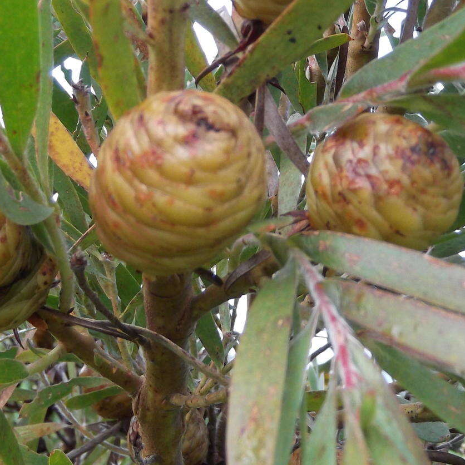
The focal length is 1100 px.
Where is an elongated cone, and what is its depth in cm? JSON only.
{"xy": [178, 181], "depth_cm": 22.1}
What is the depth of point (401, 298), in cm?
21.8
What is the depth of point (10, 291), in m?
0.280
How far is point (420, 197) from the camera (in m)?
0.243
